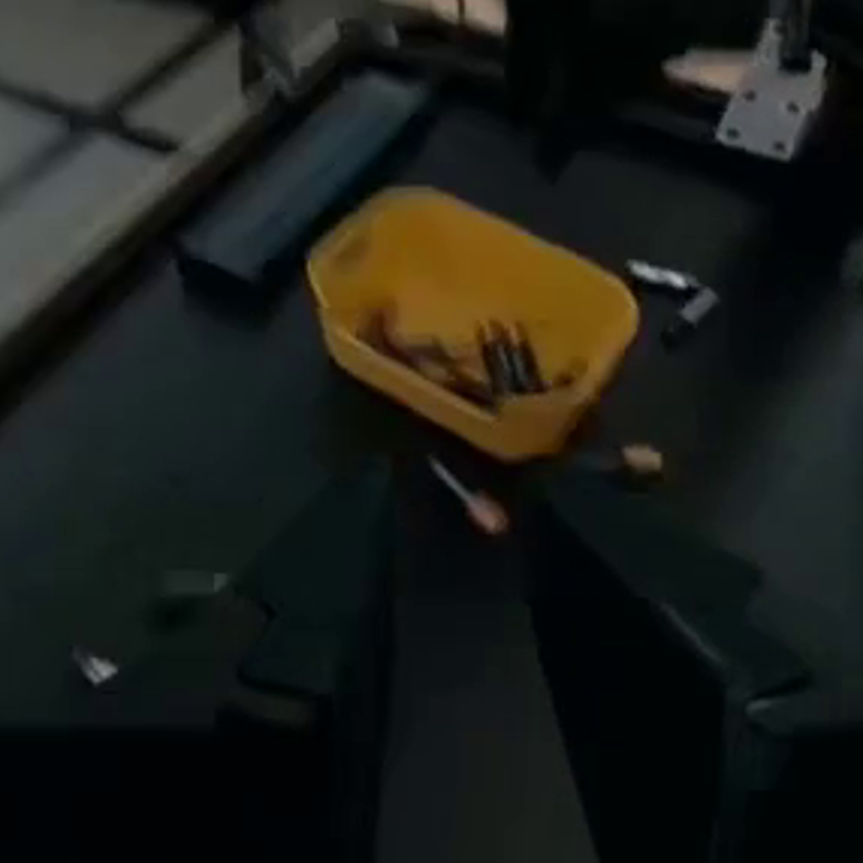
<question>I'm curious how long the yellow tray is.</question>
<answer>16.4cm.</answer>
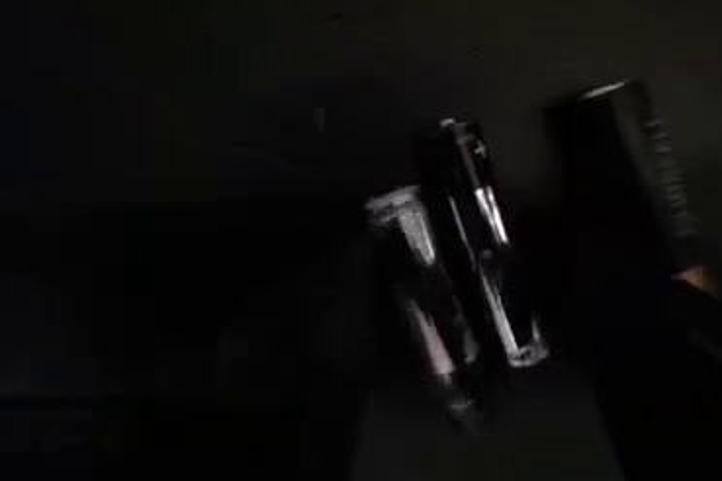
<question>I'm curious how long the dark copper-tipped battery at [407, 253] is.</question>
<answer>4.5cm.</answer>
